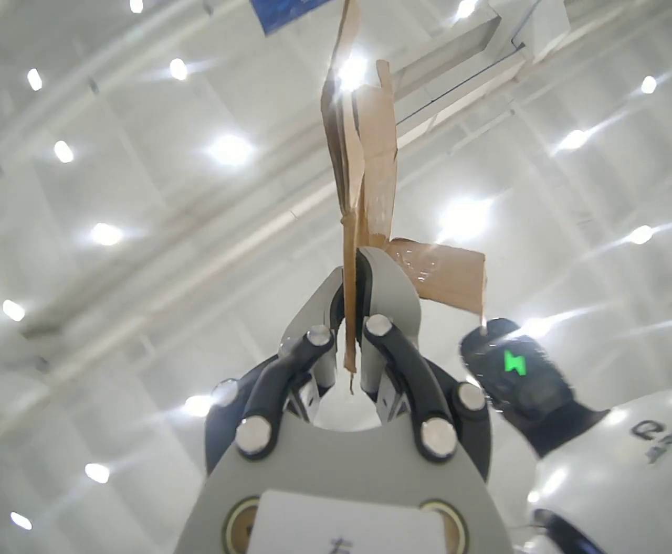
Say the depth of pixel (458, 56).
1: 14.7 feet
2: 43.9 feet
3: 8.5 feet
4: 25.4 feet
1: 14.7 feet
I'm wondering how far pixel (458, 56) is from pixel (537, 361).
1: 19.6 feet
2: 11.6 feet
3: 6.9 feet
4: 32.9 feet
1: 19.6 feet
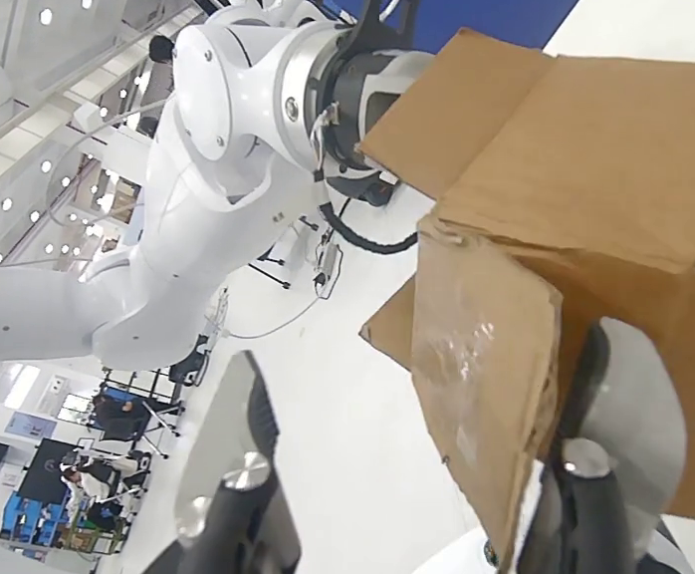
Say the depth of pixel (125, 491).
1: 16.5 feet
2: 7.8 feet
1: 16.5 feet
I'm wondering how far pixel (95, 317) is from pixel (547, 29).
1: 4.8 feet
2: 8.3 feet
1: 4.8 feet
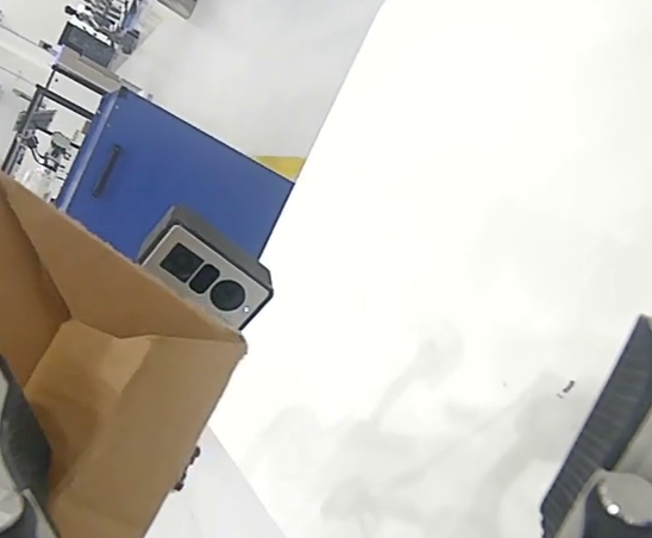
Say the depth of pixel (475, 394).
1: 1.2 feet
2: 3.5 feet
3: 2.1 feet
1: 1.2 feet
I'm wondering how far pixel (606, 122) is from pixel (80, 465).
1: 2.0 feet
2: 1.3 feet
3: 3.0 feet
2: 1.3 feet
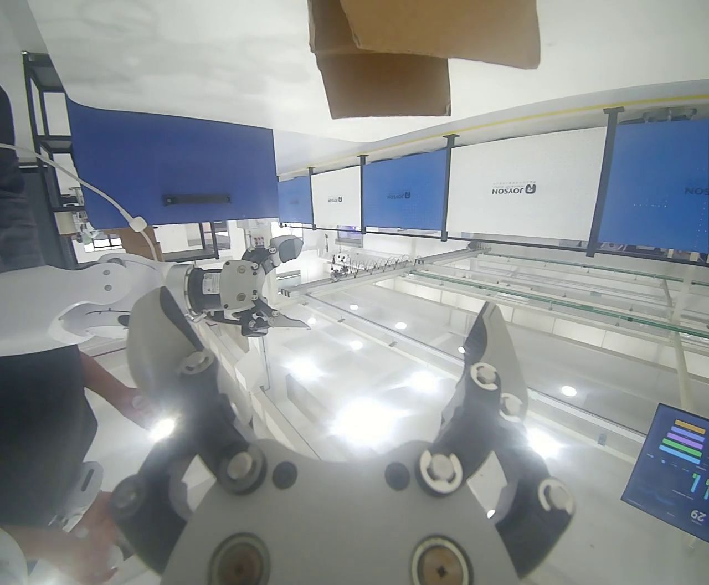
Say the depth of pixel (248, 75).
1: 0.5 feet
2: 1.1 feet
2: 1.1 feet
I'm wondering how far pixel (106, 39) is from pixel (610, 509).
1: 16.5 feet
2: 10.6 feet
1: 16.5 feet
